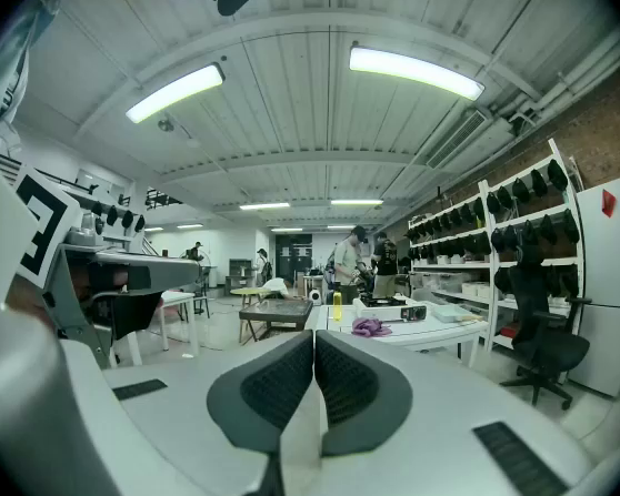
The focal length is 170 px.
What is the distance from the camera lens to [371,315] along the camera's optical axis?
2.588 feet

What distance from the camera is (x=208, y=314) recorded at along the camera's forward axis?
3.135 m

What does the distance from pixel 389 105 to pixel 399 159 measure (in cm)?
110.8

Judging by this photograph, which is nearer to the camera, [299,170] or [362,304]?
[362,304]

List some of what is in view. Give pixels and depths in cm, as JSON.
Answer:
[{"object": "cloth", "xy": [371, 326], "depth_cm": 66.5}, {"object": "stove", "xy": [390, 312], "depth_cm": 77.5}]

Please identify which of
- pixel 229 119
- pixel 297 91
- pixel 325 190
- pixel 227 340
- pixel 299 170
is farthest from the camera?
pixel 325 190

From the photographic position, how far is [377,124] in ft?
6.432

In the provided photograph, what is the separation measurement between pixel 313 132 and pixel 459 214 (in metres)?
2.497

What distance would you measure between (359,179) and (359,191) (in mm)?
671

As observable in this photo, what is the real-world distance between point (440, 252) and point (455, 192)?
4.672 feet

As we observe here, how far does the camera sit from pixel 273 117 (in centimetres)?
187.5

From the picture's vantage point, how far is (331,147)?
8.320 feet

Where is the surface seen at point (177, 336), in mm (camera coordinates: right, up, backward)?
(-2037, -1368, -2016)

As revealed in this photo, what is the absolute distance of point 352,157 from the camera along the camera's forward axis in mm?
2571

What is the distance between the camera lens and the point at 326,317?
3.096 ft

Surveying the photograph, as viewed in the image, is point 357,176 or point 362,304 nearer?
point 362,304

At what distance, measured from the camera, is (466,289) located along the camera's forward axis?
184.6 cm

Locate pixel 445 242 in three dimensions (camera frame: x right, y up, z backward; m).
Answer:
(2.213, 0.083, -2.296)
